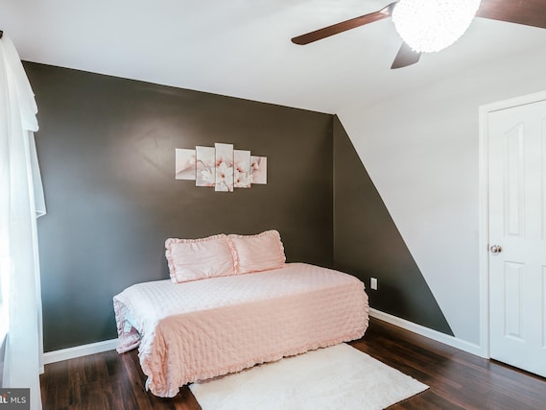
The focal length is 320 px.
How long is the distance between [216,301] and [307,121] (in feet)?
8.56

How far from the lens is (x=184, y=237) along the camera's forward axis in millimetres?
3311

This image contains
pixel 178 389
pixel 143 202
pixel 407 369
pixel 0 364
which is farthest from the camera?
pixel 143 202

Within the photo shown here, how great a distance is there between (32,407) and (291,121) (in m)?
3.46

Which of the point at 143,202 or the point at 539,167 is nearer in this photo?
the point at 539,167

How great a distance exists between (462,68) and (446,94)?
0.89 ft

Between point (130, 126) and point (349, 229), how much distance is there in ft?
9.02

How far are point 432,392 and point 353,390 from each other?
0.54 m

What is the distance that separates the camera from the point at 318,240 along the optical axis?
4208 mm

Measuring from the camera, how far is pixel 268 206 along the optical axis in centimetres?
385

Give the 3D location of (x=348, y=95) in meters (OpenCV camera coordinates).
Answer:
(0.83, -1.19, 3.53)

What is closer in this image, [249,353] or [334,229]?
[249,353]

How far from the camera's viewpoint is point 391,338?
3.15 metres

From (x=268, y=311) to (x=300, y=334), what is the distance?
0.39 metres

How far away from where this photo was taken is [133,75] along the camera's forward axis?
2.92 meters

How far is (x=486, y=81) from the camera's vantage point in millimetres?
2721

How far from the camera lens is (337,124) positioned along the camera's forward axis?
13.9ft

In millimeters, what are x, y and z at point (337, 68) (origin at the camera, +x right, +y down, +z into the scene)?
(554, -1177, 2790)

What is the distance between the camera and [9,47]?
5.63 feet

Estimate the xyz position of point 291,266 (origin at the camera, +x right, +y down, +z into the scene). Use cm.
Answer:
(20, 69, 362)

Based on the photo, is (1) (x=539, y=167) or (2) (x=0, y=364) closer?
(2) (x=0, y=364)

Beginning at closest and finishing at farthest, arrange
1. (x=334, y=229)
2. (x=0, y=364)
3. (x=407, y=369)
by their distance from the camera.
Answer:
(x=0, y=364)
(x=407, y=369)
(x=334, y=229)

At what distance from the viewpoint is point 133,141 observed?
3.04 metres
